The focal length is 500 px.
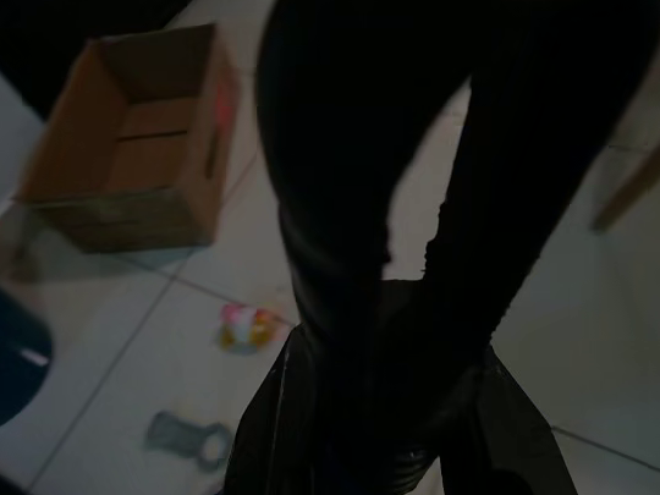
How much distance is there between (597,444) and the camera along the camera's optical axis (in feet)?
2.293

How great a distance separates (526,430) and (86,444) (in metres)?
0.914

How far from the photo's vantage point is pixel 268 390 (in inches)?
3.07

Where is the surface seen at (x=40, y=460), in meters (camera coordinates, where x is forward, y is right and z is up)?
(0.822, -0.478, -0.351)

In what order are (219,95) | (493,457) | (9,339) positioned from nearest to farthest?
1. (493,457)
2. (9,339)
3. (219,95)

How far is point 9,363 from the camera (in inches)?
32.02

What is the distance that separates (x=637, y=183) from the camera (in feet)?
2.475

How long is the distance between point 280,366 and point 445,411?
0.028 m

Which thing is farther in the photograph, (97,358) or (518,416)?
(97,358)

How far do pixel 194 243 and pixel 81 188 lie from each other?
0.883ft

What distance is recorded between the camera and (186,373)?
2.769 feet

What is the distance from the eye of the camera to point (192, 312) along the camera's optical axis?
899mm

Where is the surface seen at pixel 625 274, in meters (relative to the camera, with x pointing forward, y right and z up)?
(0.827, 0.498, -0.046)

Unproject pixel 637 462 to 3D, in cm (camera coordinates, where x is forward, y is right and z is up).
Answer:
(68.1, 42.5, -29.7)

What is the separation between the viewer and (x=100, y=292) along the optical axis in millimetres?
948

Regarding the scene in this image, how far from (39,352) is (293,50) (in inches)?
38.63

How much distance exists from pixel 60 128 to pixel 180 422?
1.983ft

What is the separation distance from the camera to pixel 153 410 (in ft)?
2.704

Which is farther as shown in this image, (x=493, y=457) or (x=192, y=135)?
(x=192, y=135)

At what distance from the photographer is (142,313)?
0.912 meters

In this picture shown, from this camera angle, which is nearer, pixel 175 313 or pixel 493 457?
pixel 493 457

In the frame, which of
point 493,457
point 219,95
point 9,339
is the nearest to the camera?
point 493,457

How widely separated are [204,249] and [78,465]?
1.363 feet
